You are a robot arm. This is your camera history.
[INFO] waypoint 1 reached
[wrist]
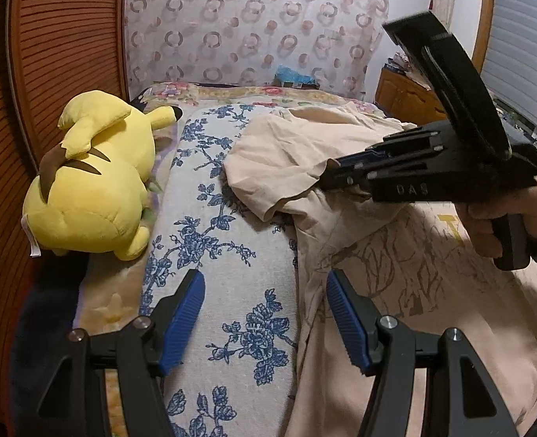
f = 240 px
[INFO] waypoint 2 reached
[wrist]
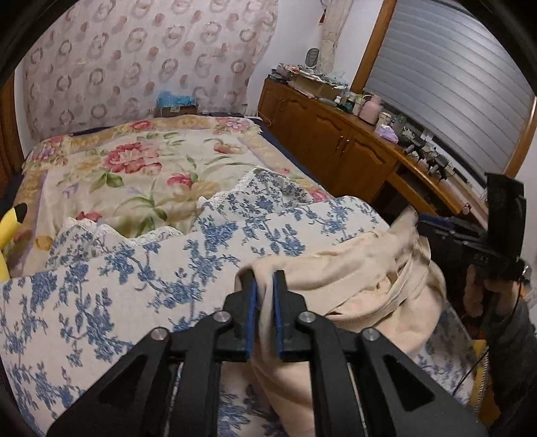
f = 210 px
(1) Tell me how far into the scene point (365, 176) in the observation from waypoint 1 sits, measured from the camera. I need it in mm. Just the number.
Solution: 151
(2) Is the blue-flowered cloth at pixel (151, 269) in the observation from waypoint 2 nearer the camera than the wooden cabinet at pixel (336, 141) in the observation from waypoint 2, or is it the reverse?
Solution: blue-flowered cloth
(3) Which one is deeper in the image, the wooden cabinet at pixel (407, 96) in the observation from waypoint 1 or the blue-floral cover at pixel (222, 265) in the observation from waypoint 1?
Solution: wooden cabinet
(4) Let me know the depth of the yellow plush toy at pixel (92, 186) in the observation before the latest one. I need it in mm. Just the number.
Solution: 302
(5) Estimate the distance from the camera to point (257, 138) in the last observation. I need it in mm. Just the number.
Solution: 1113
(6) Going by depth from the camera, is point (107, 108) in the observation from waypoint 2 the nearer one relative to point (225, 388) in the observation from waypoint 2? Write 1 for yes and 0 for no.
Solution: 0
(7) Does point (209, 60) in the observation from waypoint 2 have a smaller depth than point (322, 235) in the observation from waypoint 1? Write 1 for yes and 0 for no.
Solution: 0
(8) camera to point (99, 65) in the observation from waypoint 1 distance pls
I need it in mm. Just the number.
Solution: 633
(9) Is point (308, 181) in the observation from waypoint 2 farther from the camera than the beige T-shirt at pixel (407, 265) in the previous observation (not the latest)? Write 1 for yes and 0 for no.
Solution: 1
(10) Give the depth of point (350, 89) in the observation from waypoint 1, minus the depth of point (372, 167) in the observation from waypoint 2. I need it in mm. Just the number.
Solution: 823
